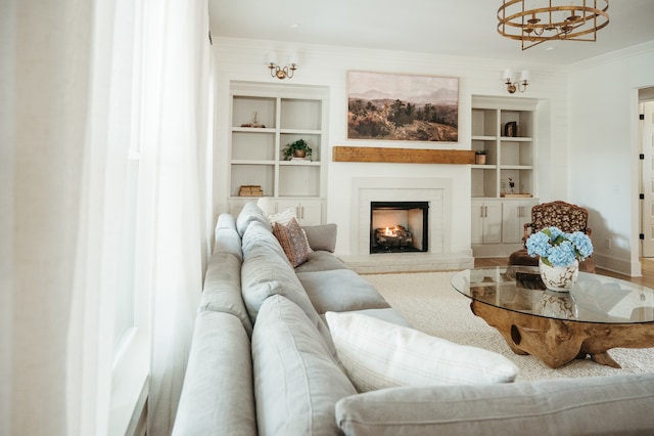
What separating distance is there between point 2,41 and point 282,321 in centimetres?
83

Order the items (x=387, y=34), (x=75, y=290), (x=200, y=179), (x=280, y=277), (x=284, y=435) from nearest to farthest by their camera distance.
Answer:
(x=75, y=290) < (x=284, y=435) < (x=280, y=277) < (x=200, y=179) < (x=387, y=34)

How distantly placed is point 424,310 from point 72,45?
361 centimetres

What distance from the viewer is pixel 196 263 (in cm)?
178

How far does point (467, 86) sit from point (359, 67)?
1.61m

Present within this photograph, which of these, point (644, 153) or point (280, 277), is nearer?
point (280, 277)

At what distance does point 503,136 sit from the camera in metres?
6.77

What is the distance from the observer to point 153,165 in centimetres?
149

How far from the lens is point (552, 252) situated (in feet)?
8.66

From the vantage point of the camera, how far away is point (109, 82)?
612 millimetres

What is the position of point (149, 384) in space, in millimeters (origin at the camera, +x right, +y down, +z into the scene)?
(-627, 587, 1447)

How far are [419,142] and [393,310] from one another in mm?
3913

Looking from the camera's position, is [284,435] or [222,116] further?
[222,116]

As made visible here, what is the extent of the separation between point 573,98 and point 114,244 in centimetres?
703

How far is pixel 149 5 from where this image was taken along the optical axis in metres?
1.50

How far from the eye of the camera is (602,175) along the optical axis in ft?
18.9

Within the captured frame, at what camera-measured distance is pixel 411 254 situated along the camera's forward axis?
5.75 m

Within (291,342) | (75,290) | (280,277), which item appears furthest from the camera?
(280,277)

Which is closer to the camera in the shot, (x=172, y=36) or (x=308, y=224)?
(x=172, y=36)

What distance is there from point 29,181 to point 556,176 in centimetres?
699

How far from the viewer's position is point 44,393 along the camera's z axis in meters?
0.46

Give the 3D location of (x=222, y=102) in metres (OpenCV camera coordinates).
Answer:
(-1.32, -1.45, 5.14)

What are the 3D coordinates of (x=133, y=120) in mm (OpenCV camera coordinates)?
(-792, -399, 1673)
